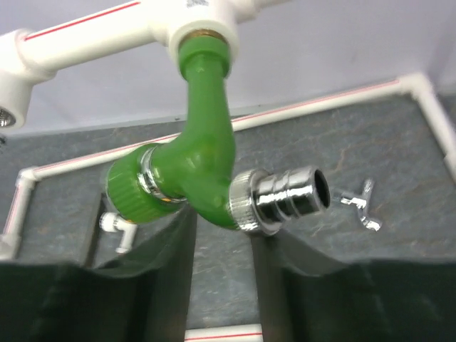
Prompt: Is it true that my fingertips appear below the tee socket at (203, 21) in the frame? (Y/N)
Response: Y

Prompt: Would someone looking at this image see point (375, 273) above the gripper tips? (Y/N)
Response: N

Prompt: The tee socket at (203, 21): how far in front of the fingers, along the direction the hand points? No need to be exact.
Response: 6cm

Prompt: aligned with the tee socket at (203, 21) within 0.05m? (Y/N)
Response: N

